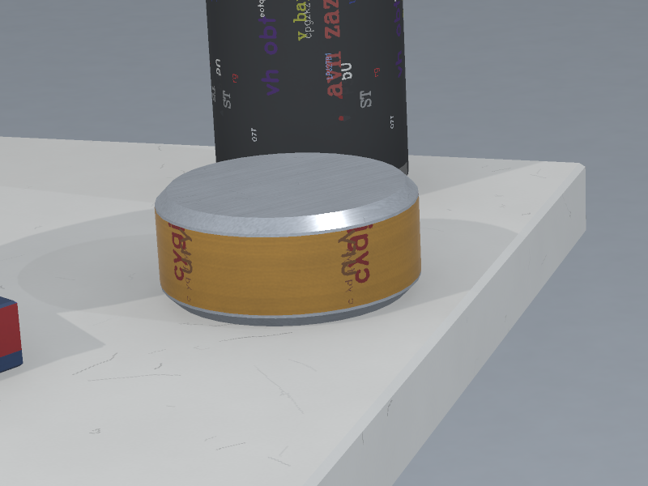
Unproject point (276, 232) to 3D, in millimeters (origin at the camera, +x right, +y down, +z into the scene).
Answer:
(-14, -3, 616)

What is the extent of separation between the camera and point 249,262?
0.620 m

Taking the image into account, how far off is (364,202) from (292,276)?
3.3 cm

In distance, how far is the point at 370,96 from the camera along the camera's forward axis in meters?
0.737

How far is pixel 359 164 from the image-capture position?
0.674m

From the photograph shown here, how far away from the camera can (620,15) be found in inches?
185.01

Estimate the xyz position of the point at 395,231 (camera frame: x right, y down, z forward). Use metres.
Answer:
(0.022, -0.004, 0.633)

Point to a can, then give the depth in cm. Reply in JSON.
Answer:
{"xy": [288, 238], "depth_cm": 61.6}

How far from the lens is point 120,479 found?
1.714 feet

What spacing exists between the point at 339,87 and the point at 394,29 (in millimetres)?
32

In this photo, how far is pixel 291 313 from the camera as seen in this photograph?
62.3 centimetres

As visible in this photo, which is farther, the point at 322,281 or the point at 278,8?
the point at 278,8

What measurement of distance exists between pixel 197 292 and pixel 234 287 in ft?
0.049

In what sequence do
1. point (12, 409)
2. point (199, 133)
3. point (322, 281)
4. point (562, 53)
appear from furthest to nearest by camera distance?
1. point (562, 53)
2. point (199, 133)
3. point (322, 281)
4. point (12, 409)

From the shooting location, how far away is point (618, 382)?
2.503m

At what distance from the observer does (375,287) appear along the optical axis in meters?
0.631

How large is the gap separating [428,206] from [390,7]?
7.4cm

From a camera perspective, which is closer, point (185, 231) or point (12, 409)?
point (12, 409)
